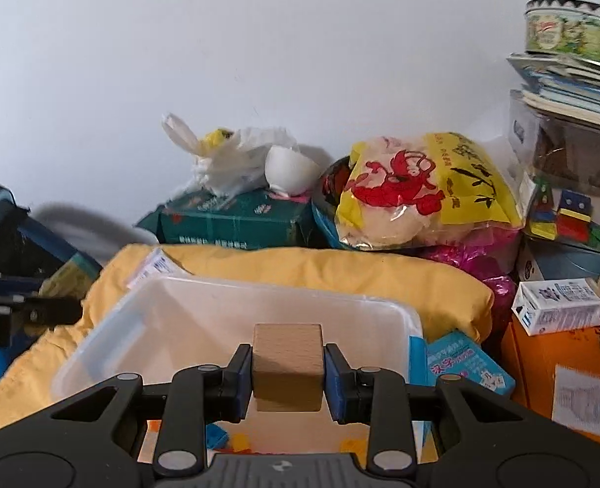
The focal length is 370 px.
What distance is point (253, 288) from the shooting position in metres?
0.34

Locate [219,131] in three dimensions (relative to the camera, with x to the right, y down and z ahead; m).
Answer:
(-0.136, -0.193, 0.596)

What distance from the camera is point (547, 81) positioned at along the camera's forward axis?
29.7 cm

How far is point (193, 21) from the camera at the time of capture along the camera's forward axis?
626 mm

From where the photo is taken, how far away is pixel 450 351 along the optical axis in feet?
1.17

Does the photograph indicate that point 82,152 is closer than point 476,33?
No

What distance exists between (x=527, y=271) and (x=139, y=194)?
35.02 inches

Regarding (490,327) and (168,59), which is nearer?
(490,327)

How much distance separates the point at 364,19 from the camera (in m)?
0.56

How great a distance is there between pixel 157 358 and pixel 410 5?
0.66 metres

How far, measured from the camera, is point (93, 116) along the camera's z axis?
2.581 ft

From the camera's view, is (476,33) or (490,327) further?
(476,33)

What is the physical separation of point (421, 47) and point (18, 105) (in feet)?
3.59

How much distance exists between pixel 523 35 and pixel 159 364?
752 millimetres

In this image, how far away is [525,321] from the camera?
32.9 cm

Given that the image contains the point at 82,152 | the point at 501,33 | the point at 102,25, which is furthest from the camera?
the point at 82,152

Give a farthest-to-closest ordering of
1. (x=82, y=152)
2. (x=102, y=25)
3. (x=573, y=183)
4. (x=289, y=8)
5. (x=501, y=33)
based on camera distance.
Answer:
(x=82, y=152) > (x=102, y=25) > (x=289, y=8) > (x=501, y=33) > (x=573, y=183)

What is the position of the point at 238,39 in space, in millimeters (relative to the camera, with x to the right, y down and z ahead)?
(-115, -400, 630)

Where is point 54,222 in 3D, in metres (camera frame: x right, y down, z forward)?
(-0.810, -0.082, 1.021)

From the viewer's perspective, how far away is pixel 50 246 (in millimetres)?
711

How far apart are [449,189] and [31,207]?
4.095 feet

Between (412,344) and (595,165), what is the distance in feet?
1.15

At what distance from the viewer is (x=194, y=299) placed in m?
0.36
